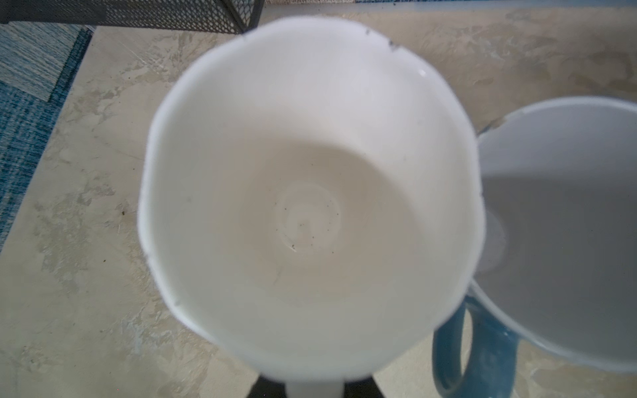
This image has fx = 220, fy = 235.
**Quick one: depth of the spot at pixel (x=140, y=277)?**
Roughly 237 mm.

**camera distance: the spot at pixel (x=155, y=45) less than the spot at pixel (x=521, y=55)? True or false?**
false

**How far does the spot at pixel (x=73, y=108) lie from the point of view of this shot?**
The spot at pixel (x=73, y=108) sits about 323 mm away.

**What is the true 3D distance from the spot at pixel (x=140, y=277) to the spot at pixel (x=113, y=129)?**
189 mm or so.

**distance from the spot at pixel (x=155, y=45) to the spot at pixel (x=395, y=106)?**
It's about 385 mm.

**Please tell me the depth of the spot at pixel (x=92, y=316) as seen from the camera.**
Roughly 242 mm.

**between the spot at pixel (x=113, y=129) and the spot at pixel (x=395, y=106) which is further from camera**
The spot at pixel (x=113, y=129) is further.

